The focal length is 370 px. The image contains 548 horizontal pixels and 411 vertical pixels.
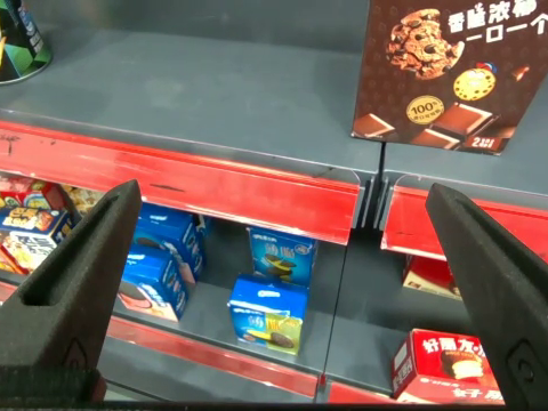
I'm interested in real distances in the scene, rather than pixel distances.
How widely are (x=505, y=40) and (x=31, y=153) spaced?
317 mm

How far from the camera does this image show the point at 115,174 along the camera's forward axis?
10.60 inches

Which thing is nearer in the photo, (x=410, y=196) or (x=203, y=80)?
(x=410, y=196)

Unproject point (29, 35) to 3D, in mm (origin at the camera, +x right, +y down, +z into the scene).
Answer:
(-203, -140, 298)

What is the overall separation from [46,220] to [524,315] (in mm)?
592

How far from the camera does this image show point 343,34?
337 mm

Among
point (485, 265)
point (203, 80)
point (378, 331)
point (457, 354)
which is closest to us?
point (485, 265)

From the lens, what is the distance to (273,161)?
0.793 feet

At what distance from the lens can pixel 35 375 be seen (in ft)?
0.196

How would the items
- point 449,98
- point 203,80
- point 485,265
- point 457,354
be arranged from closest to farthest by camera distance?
point 485,265, point 449,98, point 203,80, point 457,354

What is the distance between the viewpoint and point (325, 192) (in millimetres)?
236

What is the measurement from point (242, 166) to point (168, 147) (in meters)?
0.057

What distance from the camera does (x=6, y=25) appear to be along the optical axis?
0.279 meters

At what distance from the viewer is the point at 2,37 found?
0.282 m

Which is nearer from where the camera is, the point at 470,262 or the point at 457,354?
the point at 470,262

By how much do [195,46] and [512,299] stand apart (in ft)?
1.061

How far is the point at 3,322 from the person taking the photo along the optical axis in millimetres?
68

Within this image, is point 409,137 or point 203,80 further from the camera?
point 203,80

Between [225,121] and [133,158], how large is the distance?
0.070m

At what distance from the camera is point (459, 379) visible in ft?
1.431

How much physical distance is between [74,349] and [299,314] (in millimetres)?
408

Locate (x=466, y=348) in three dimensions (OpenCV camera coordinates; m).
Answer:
(0.230, 0.172, 0.454)

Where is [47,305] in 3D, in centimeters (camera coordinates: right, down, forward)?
(-4.8, 2.1, 7.6)
